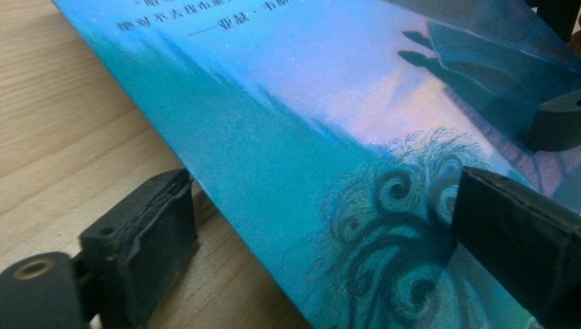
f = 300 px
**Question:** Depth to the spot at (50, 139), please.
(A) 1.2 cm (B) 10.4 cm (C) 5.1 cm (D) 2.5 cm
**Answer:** B

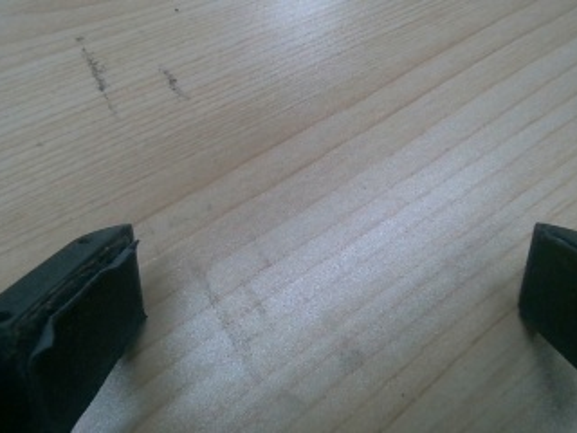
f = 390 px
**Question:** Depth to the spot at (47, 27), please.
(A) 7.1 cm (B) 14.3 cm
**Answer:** B

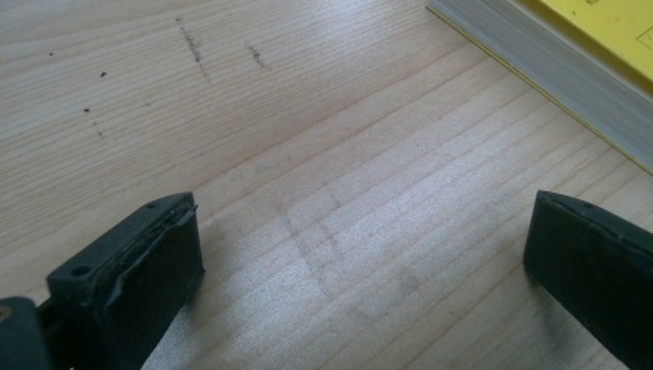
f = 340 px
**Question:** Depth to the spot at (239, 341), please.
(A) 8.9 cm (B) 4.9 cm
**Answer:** A

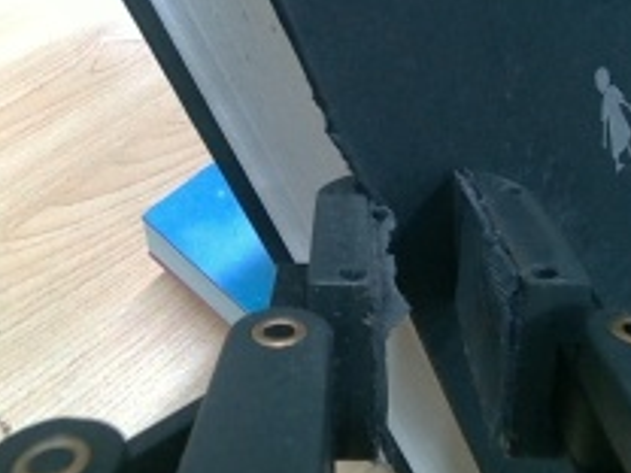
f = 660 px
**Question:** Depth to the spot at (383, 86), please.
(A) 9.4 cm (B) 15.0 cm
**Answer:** A

